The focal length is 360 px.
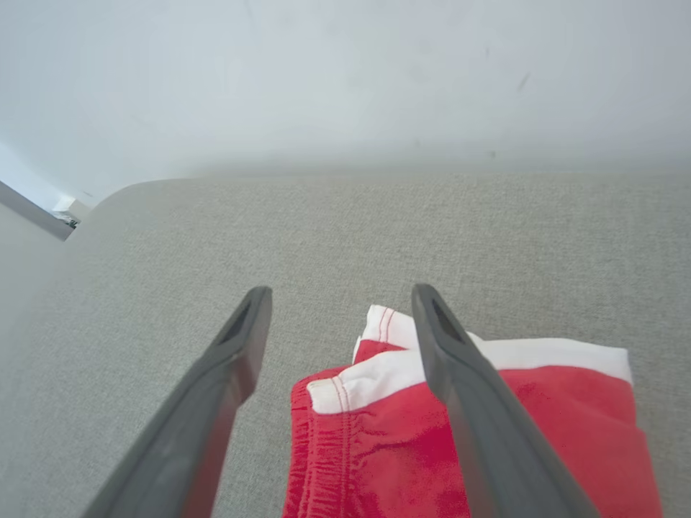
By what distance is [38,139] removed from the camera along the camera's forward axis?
721mm

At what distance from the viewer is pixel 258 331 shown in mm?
93

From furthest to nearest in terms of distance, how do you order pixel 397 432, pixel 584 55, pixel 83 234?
pixel 83 234 > pixel 584 55 > pixel 397 432

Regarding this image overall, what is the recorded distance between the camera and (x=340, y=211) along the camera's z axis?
1.094 ft

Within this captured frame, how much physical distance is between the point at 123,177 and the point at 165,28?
39.8 centimetres

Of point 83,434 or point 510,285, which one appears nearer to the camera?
point 510,285

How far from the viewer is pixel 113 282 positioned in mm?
400

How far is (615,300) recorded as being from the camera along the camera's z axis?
0.195 metres

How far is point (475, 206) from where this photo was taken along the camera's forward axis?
283mm

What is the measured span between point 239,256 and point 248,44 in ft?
0.857

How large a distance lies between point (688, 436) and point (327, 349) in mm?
195

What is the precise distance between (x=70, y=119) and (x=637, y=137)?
2.762 feet

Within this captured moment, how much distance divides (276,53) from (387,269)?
1.021 feet

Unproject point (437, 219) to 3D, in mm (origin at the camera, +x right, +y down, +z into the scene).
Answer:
(74, -31, 285)

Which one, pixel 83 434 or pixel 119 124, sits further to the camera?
pixel 119 124

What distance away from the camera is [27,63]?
559 millimetres

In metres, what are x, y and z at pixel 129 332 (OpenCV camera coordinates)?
(-0.204, 0.069, 0.330)

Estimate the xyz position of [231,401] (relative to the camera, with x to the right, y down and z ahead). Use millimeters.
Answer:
(-25, 31, 74)

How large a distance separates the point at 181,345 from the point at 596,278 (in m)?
0.307

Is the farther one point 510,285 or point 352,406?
point 510,285

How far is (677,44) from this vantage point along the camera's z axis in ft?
0.938

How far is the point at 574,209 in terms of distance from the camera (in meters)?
0.249

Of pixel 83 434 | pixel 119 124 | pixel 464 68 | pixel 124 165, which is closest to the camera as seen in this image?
pixel 83 434
